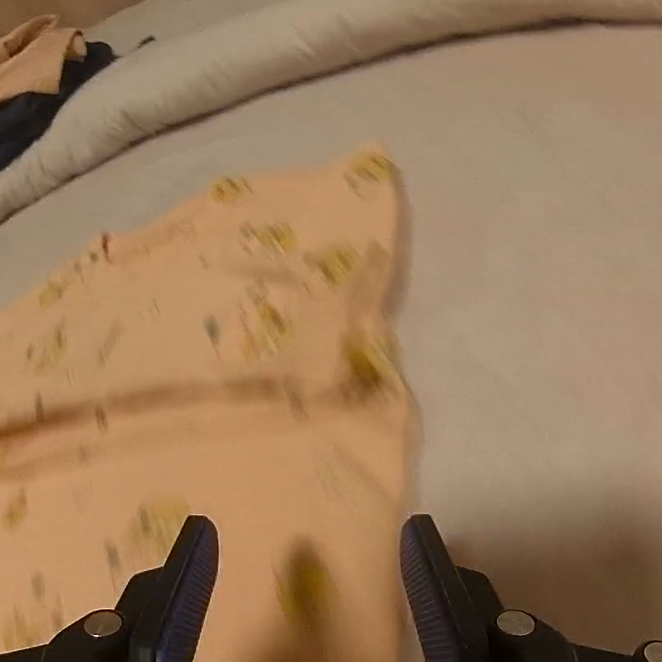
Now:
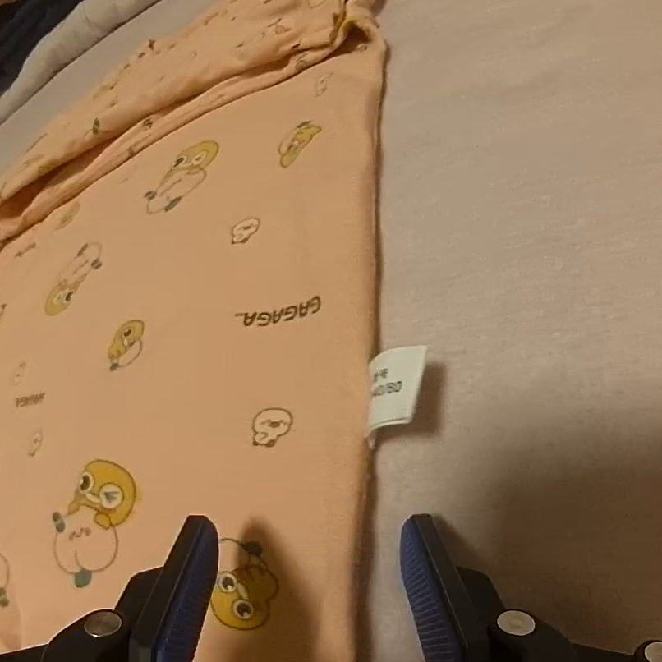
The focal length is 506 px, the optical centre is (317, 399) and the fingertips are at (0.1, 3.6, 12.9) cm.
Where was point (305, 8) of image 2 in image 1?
[300, 292]
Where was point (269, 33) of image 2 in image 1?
[253, 319]
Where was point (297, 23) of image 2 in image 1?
[291, 319]
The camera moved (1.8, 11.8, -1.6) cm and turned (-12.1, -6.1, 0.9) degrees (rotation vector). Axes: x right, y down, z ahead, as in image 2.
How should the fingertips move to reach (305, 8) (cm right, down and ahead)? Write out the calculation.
Match in image 1: (300, 292)
Lens distortion: too large to triangulate
Estimated depth ~ 21.1 cm
Right of the camera ~ -0.7 cm
Down from the camera ~ -20.9 cm
Offset = (right, down, depth) - fingertips = (-0.7, -20.9, 21.1) - (0.1, 3.6, 12.9) = (-0.8, -24.5, 8.2) cm
Between the fingers? no
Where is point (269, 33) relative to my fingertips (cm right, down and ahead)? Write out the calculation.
Match in image 1: (253, 319)
Lens distortion: too large to triangulate
Estimated depth ~ 21.7 cm
Right of the camera ~ -2.6 cm
Down from the camera ~ -19.5 cm
Offset = (right, down, depth) - fingertips = (-2.6, -19.5, 21.7) - (0.1, 3.6, 12.9) = (-2.7, -23.1, 8.8) cm
Between the fingers? no
